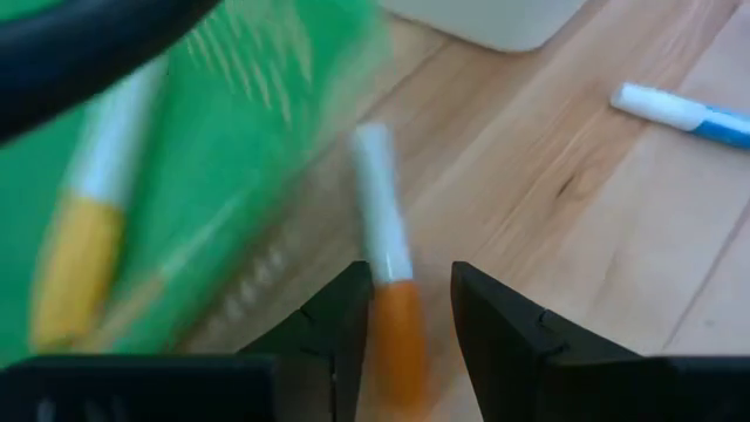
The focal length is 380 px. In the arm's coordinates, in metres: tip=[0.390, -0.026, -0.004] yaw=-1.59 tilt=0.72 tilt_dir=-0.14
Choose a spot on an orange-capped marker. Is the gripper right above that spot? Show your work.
Orange-capped marker: pixel (393, 293)
Spot straight below the gripper: (412, 281)
Offset right in the image: about -0.006 m
Offset up in the image: about -0.004 m
Image right, in the arm's axes = (cos(yaw), sin(yaw)) = (cos(-1.59), sin(-1.59)) = (-0.019, -1.000)
Image up, in the arm's axes = (-sin(yaw), cos(yaw)) = (1.000, -0.019)
Move = offset right * image right + offset up * image up = -0.006 * (-0.019, -1.000) + (-0.004) * (1.000, -0.019) = (-0.004, 0.006) m
Target = tip + move = (0.390, -0.026) + (-0.004, 0.006) = (0.386, -0.020) m
Distance to move = sqrt((-0.004)^2 + 0.006^2) = 0.007 m
Lined up (within 0.02 m)? 0.007 < 0.02, so yes
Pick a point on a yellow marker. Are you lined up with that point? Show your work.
Yellow marker: pixel (81, 246)
Spot straight below the gripper: (412, 281)
Offset right in the image: about -0.092 m
Offset up in the image: about 0.006 m
Image right, in the arm's axes = (cos(yaw), sin(yaw)) = (cos(-1.59), sin(-1.59)) = (-0.019, -1.000)
Image up, in the arm's axes = (-sin(yaw), cos(yaw)) = (1.000, -0.019)
Move = offset right * image right + offset up * image up = -0.092 * (-0.019, -1.000) + 0.006 * (1.000, -0.019) = (0.008, 0.092) m
Target = tip + move = (0.390, -0.026) + (0.008, 0.092) = (0.398, 0.066) m
Distance to move = sqrt(0.008^2 + 0.092^2) = 0.092 m
Lined up (within 0.02 m)? 0.092 >= 0.02, so no
